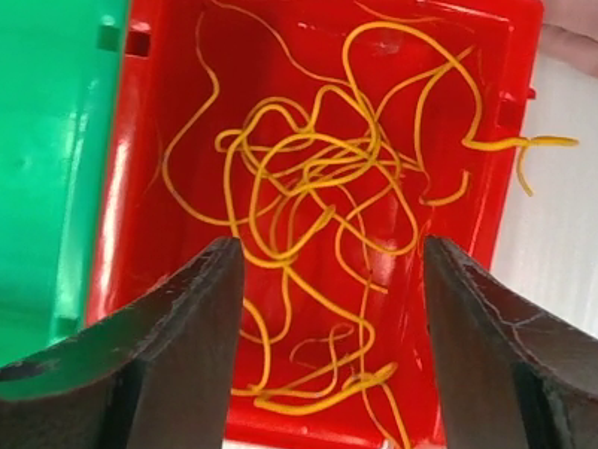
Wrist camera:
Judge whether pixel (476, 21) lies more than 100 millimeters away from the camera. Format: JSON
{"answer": true}

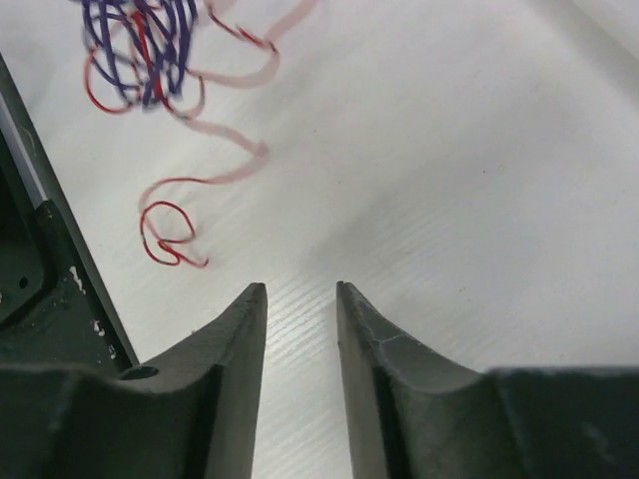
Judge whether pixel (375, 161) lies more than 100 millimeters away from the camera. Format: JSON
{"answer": true}

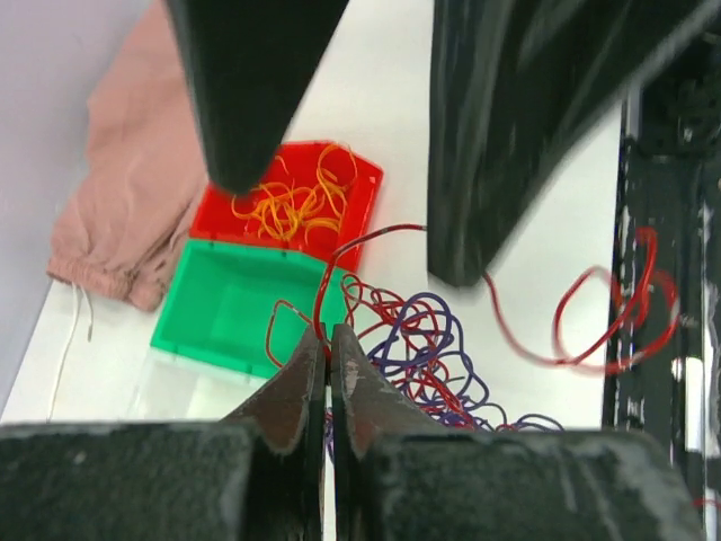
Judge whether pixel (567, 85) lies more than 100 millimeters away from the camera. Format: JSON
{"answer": false}

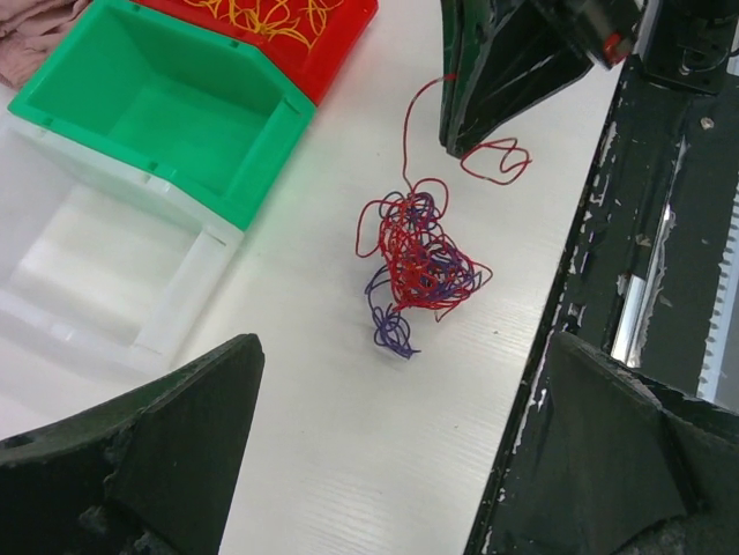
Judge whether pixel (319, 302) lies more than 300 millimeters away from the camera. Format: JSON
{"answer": true}

